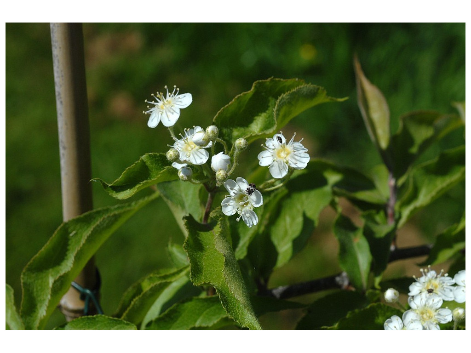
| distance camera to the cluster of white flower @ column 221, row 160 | 11.7 inches |
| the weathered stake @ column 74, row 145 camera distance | 13.6 inches |
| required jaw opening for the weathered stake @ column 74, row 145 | 0.5 inches |
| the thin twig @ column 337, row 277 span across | 0.3 inches |
